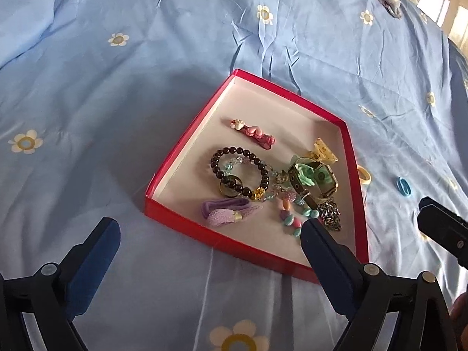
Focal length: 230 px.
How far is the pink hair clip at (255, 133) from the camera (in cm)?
29.0
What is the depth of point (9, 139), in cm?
22.3
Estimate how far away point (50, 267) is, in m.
0.063
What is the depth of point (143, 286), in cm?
15.2
